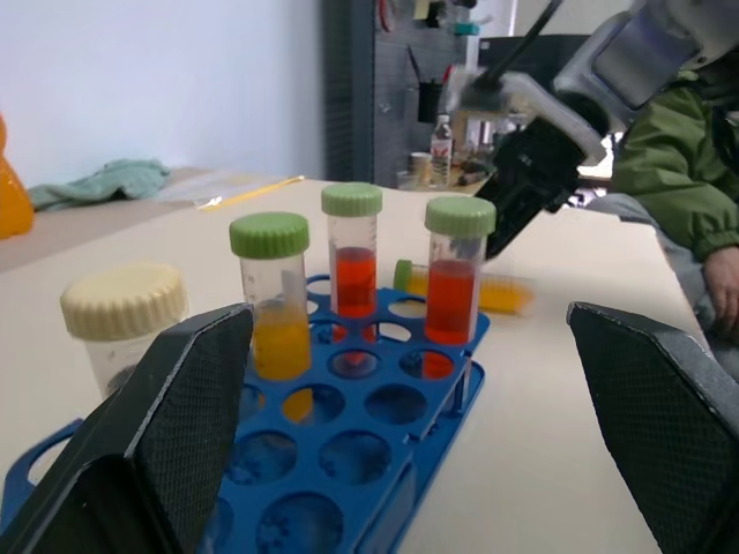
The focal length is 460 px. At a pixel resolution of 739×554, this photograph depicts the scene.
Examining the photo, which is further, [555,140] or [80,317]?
[555,140]

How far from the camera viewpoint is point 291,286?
0.643ft

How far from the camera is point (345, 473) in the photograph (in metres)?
0.173

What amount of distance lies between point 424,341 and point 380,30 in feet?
3.765

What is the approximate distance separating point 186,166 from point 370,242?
0.740m

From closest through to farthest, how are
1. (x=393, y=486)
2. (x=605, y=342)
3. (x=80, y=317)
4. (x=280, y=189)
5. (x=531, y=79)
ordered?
(x=605, y=342) < (x=80, y=317) < (x=393, y=486) < (x=531, y=79) < (x=280, y=189)

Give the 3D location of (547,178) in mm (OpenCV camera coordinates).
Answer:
(117, -67, 299)

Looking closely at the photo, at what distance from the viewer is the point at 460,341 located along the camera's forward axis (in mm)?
241

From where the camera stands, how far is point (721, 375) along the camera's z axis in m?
0.064

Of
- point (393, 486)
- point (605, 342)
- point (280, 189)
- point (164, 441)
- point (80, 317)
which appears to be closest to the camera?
point (164, 441)

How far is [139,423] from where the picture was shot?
5.8 cm

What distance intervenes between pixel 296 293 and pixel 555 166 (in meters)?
0.198

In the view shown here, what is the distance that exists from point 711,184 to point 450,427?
937 millimetres

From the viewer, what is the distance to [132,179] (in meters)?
0.682

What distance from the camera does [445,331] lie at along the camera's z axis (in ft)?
0.788

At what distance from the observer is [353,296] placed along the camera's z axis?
26.5 cm

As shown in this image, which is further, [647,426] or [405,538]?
[405,538]

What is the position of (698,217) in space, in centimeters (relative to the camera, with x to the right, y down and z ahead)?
(59.8, -11.3, 82.0)

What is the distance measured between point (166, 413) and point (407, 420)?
148 mm

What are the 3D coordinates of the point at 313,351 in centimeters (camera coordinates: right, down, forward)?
(-2.9, 3.7, 23.4)

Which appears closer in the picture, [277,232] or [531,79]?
[277,232]

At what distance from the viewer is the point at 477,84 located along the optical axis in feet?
0.905

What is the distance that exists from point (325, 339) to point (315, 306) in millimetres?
36
